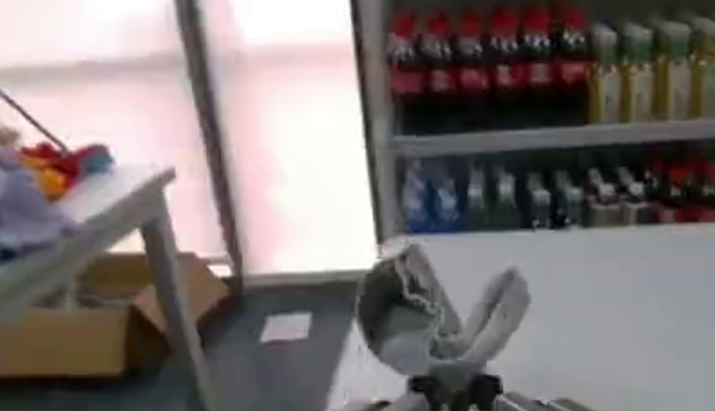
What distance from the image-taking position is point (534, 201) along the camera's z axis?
133.8 centimetres

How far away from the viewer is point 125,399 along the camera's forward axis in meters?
1.761

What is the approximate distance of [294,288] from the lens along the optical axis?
2270 millimetres

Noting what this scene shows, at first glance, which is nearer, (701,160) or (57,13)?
(701,160)

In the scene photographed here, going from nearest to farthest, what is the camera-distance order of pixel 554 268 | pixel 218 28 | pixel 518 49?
pixel 554 268 → pixel 518 49 → pixel 218 28

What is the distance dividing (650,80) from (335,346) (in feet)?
3.888

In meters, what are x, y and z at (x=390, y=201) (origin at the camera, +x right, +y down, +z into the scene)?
(0.081, -0.008, 1.434)

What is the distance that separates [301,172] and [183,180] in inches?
16.57

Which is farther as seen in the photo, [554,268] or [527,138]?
[527,138]

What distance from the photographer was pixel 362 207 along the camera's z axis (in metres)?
2.106

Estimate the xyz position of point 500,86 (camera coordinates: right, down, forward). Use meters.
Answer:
(0.309, -0.256, 1.272)

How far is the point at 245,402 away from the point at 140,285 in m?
0.747

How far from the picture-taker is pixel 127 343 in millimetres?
1797

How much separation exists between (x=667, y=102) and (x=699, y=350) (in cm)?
101.5

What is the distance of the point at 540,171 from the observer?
1490 millimetres

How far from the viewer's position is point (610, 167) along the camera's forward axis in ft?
4.695

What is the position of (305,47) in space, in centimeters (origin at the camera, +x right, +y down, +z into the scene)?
(-16.0, -49.7, 195.1)

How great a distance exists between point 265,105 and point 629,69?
118.7 cm

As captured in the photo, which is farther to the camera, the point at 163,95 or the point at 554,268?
the point at 163,95

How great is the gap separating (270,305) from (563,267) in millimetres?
1760

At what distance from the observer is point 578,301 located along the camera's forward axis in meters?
0.455

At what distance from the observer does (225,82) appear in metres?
2.026

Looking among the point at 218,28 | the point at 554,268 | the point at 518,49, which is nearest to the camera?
the point at 554,268
